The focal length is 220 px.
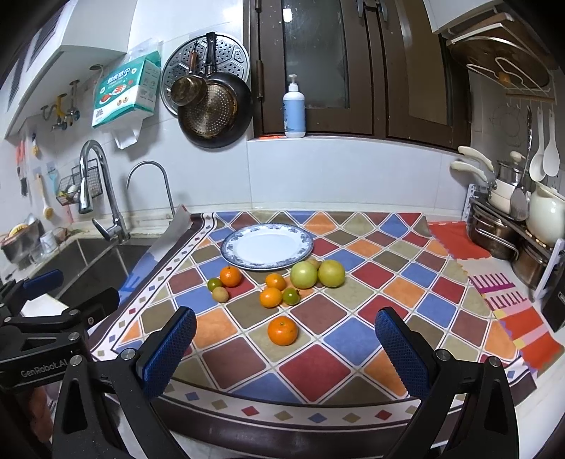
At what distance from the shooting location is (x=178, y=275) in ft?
1.414

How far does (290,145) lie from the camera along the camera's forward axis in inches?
21.73

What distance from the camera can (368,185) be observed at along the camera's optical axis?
585 millimetres

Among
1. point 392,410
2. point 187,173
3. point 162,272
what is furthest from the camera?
point 187,173

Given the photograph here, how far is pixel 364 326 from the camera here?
0.301m

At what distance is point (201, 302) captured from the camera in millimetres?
360

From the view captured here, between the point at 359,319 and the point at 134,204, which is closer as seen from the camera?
the point at 359,319

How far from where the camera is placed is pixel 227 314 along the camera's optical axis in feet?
1.110

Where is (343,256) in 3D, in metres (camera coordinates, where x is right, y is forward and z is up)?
(0.129, 0.477, -0.032)

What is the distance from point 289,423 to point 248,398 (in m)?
0.058

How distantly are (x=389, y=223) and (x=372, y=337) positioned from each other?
0.397 meters

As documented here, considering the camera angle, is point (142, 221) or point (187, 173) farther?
point (142, 221)

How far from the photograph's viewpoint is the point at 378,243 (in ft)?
1.702

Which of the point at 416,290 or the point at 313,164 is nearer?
the point at 416,290

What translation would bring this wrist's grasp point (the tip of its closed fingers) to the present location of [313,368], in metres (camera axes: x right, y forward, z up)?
(0.035, 0.117, -0.126)

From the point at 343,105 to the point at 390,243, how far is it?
1.408 feet

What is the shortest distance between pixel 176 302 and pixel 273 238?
291 mm

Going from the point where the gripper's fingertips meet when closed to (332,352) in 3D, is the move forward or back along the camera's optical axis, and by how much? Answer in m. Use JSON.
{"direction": "forward", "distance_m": 0.138}

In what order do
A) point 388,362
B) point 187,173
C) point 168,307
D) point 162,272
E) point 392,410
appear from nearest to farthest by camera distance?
point 392,410 → point 388,362 → point 168,307 → point 162,272 → point 187,173

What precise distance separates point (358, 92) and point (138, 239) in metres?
0.872

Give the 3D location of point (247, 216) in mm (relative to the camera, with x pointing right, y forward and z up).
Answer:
(-114, 629, 78)

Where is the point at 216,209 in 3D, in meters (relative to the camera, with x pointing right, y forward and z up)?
(-0.215, 0.653, 0.103)

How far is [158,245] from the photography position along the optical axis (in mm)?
516

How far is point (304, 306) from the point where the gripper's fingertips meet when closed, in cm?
23.3

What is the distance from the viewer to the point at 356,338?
284 mm

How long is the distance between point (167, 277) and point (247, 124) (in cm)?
43.9

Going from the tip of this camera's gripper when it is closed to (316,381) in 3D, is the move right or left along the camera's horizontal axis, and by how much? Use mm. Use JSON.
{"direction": "right", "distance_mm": 37}
